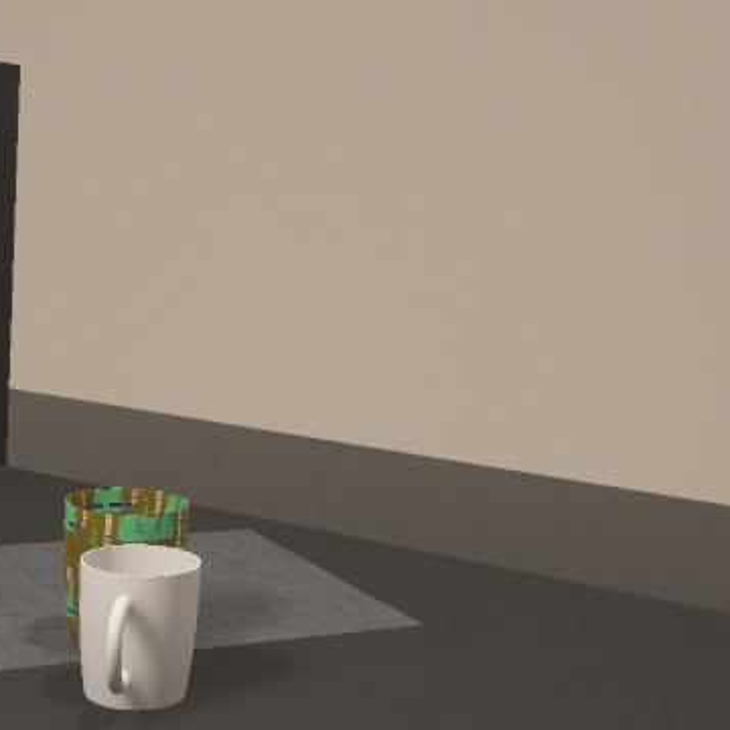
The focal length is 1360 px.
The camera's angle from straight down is 83 deg.
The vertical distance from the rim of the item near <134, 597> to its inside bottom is 8 centimetres.
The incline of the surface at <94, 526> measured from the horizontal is 90 deg.
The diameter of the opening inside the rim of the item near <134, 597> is 8 centimetres.
